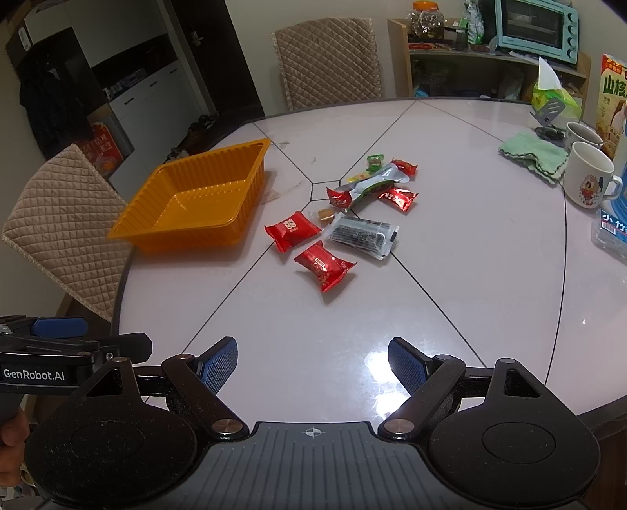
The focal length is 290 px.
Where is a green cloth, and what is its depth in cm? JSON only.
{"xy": [540, 156], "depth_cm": 36.3}
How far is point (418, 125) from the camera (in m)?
0.532
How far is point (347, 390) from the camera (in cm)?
26.7
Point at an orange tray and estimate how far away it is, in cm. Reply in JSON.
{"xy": [199, 201], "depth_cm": 52.4}
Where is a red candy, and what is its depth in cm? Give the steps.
Location: (329, 268)
Edges: (311, 246), (341, 279)
Apparent span = √((341 - 311)² + (279 - 246)²) = 45 px
Actual span ≈ 5.3 cm
Distance = focal length × actual span / apparent span = 290 × 5.3 / 45 = 34.2 cm
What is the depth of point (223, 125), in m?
2.711
